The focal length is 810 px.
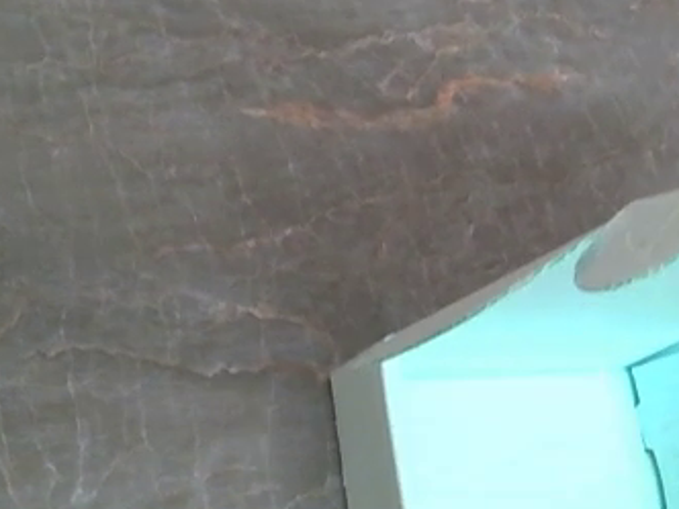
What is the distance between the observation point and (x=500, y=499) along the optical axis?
0.294 meters

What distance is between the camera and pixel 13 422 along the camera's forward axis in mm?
231

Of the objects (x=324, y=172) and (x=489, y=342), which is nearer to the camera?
(x=489, y=342)

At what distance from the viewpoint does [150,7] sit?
0.996 ft

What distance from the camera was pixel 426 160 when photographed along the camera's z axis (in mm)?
339

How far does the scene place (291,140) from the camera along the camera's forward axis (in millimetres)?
311

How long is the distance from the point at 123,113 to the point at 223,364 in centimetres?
9.5

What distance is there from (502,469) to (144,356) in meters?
0.139

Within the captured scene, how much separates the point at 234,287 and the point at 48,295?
0.200ft

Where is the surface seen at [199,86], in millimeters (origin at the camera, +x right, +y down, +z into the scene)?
(-52, -62, 301)

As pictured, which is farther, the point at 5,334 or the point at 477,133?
the point at 477,133

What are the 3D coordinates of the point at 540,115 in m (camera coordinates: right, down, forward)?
(0.096, -0.066, 0.384)

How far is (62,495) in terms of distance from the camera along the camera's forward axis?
23.0 cm

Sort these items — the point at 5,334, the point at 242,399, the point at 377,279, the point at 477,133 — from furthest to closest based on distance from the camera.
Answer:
the point at 477,133, the point at 377,279, the point at 242,399, the point at 5,334

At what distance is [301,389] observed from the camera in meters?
0.276

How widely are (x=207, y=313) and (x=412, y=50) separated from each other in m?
0.161

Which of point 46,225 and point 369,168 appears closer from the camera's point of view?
point 46,225

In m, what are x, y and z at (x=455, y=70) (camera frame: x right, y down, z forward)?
(0.053, -0.084, 0.367)

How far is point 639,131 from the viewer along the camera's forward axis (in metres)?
0.415

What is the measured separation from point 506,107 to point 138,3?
0.170 meters

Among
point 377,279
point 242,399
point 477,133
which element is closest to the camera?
point 242,399

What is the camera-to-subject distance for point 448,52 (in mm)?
370

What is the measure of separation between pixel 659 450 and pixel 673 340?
0.162 ft
